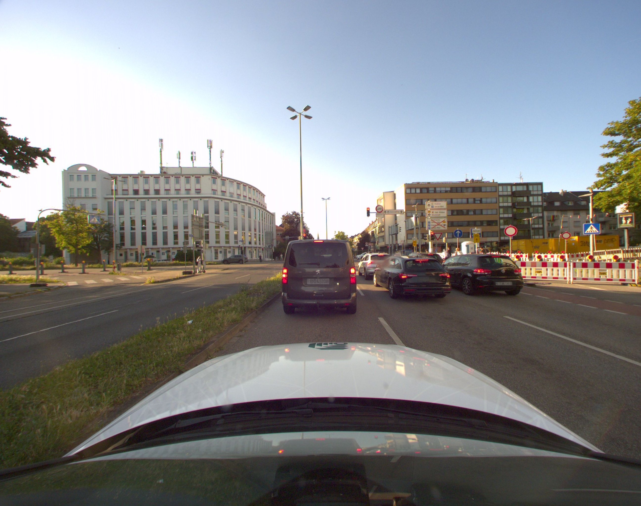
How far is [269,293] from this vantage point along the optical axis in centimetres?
806

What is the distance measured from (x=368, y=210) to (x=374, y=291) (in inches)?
546

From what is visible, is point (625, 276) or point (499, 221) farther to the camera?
point (499, 221)

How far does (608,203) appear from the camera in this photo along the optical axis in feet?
53.9

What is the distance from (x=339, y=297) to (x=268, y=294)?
3.26m

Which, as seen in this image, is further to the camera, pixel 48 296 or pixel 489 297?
pixel 48 296

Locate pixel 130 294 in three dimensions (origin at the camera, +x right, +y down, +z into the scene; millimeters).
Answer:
(-8854, 1911, 10896)

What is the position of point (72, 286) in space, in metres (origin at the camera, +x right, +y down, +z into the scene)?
(-18.11, 2.45, 17.17)

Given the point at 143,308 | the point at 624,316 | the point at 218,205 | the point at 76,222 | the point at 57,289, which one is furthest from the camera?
the point at 218,205

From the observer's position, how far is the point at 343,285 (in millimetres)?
5691

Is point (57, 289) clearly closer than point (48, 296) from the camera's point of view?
No

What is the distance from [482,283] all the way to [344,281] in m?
5.35

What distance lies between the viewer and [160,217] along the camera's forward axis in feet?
186

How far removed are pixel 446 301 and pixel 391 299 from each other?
1671 millimetres

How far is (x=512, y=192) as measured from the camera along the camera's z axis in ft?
197

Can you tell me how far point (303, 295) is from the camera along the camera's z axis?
223 inches

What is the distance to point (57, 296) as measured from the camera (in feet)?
39.0

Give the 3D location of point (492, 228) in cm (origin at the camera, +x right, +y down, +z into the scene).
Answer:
(4183, -564, 5981)

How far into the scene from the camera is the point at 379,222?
73.5 metres

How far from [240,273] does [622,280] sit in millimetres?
22511

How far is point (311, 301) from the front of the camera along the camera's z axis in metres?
5.57

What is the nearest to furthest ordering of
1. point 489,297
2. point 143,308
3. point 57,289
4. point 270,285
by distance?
point 143,308, point 489,297, point 270,285, point 57,289

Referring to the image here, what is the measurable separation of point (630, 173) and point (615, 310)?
35.7ft
